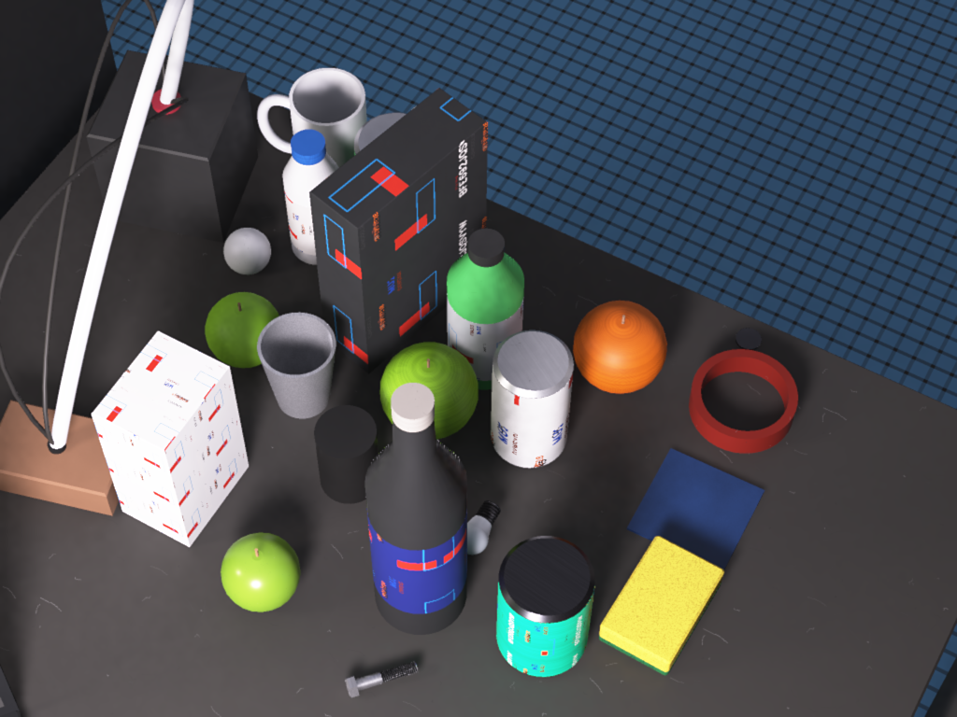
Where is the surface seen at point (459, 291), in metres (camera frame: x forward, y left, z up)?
(1.553, 0.016, 0.055)

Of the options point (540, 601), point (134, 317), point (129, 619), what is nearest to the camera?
point (540, 601)

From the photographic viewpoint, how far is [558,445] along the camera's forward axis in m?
1.595

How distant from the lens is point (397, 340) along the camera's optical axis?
5.458ft

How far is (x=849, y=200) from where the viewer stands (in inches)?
114.32

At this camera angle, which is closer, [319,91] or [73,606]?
[73,606]

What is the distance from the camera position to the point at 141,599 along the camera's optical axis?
1540 mm

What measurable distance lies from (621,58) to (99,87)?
129.8 centimetres

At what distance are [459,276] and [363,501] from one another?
0.690ft

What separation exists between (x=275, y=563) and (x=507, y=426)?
224mm

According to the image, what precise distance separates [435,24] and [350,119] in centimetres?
146.2

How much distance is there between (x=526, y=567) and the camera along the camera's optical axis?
4.712 ft

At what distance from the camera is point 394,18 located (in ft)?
10.187

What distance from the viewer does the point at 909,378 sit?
272.6 centimetres

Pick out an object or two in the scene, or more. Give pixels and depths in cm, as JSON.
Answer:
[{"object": "ball", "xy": [247, 251], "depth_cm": 168.6}, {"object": "sponge", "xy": [661, 605], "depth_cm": 151.3}]

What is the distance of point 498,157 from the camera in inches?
115.96

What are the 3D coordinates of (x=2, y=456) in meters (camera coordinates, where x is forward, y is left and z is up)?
(1.571, 0.399, -0.082)

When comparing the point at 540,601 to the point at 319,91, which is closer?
the point at 540,601
